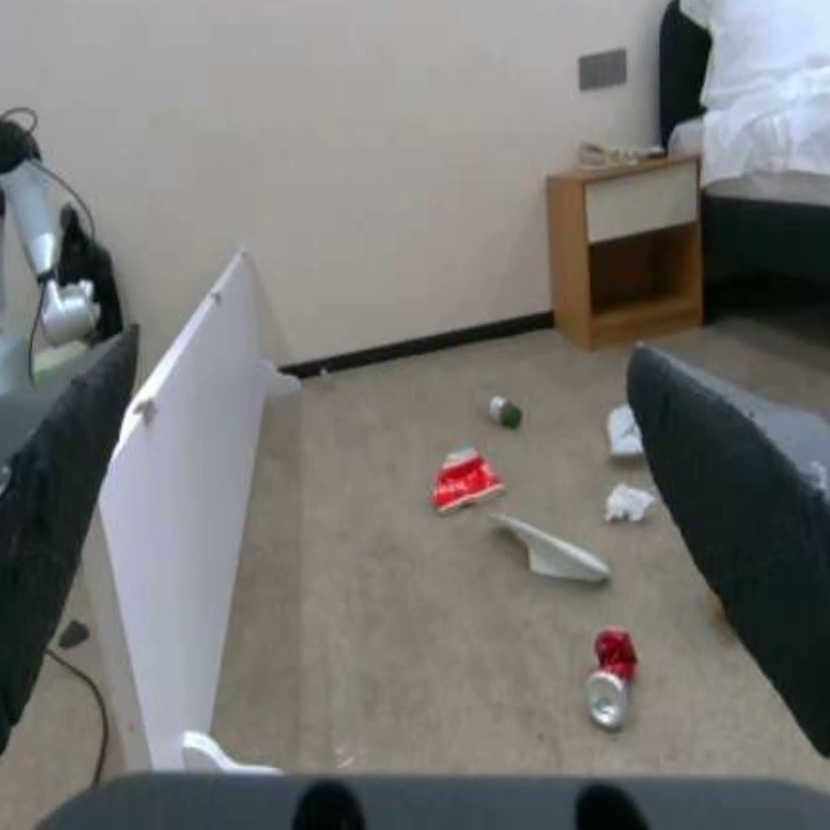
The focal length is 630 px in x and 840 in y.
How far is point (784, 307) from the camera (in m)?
2.114
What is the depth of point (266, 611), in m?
1.202
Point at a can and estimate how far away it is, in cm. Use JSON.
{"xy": [609, 680], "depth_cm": 84.4}
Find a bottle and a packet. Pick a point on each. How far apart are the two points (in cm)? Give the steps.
Bottle: pixel (504, 413), depth: about 170.7 cm
Packet: pixel (469, 478), depth: about 142.6 cm
Difference across the image: about 18.0 cm
Depth difference = 170.7 - 142.6 = 28.1 cm
Distance = sqrt(difference across the image^2 + depth difference^2) = sqrt(18.0^2 + 28.1^2) = 33.4 cm
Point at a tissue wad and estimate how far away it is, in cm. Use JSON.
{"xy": [629, 504], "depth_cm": 124.7}
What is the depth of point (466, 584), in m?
1.171
